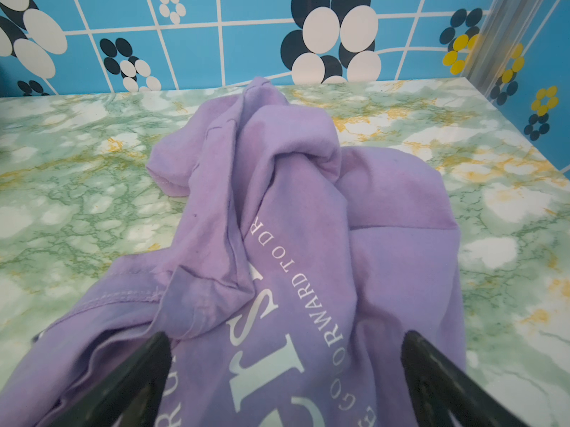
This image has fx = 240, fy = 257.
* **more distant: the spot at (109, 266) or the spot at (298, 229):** spot at (109, 266)
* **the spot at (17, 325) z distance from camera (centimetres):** 16.8
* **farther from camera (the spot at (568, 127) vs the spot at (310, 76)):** spot at (310, 76)
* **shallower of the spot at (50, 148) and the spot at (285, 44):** spot at (50, 148)
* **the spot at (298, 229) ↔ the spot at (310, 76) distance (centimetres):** 34.0
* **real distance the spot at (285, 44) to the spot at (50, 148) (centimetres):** 34.7
